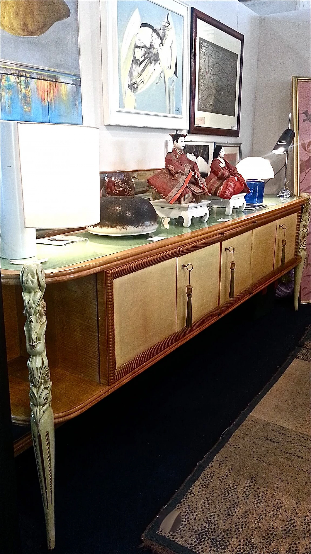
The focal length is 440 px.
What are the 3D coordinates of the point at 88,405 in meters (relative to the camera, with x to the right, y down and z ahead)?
(-0.23, 0.44, 1.51)

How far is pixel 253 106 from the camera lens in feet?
12.4

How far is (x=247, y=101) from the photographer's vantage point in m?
3.66

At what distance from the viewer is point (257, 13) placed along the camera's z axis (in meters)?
3.58

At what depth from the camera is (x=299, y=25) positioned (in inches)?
138

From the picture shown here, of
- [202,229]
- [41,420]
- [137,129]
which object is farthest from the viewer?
[137,129]

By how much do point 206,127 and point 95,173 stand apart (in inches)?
72.6

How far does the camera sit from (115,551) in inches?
56.8

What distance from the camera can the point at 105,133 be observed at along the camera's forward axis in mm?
2203

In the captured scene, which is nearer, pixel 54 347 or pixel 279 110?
pixel 54 347

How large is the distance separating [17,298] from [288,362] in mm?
1746

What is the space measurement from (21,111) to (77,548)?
160 cm

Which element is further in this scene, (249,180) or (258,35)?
(258,35)

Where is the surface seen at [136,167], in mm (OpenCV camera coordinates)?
(-106, -613, 2467)

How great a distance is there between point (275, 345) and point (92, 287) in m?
1.86

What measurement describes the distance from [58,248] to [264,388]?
1.47 m

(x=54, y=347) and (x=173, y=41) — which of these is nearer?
(x=54, y=347)

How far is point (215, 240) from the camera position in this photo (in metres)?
2.09

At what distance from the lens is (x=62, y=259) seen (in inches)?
57.7

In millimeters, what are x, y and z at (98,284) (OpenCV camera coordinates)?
(-194, 25, 1486)

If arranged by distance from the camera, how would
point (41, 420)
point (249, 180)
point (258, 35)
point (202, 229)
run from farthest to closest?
point (258, 35) → point (249, 180) → point (202, 229) → point (41, 420)

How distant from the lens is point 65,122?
1937mm

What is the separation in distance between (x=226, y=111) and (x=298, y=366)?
1912mm
